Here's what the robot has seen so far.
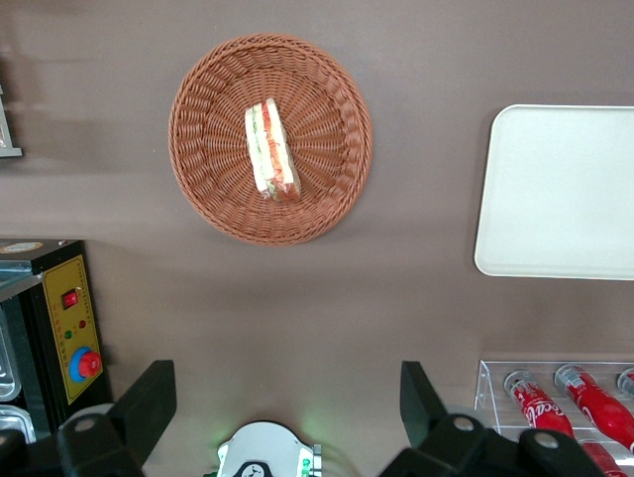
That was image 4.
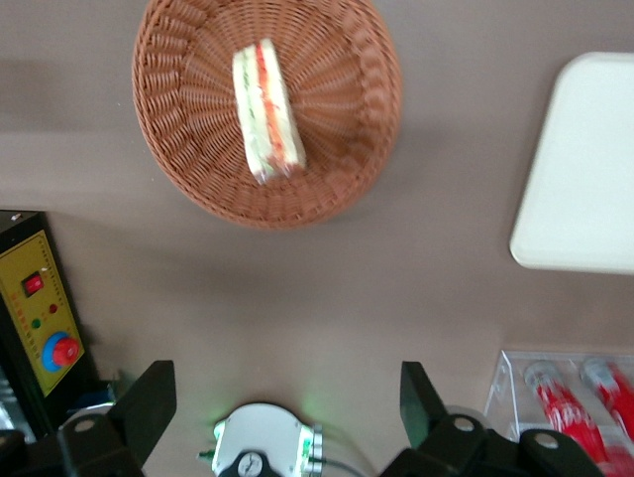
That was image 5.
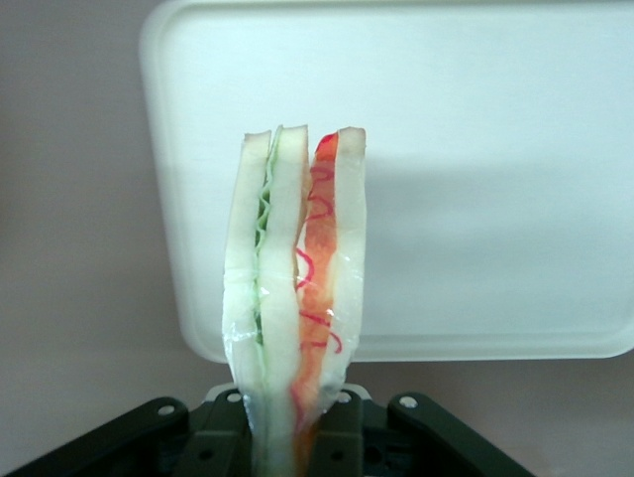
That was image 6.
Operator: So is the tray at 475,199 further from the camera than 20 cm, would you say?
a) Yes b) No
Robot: a
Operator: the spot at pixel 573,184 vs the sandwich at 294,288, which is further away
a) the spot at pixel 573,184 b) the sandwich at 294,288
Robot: a
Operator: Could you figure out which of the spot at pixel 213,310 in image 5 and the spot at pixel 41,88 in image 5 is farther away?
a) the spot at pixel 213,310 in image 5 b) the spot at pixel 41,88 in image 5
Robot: a
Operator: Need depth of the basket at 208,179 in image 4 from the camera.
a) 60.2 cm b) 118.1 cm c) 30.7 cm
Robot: a
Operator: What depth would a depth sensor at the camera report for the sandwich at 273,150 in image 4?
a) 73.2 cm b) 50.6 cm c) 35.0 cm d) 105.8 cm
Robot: b
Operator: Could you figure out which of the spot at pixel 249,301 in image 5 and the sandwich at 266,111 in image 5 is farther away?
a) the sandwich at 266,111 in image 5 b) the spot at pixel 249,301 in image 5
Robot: b
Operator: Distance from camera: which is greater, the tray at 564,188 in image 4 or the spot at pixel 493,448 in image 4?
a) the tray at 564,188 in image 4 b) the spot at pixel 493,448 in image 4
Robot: a
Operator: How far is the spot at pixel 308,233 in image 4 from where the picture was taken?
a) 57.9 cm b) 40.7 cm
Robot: a
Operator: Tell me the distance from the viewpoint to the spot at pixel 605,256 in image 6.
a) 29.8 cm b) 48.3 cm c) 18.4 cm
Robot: a
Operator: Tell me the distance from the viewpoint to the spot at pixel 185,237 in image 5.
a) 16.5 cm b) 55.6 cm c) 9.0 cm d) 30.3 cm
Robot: b
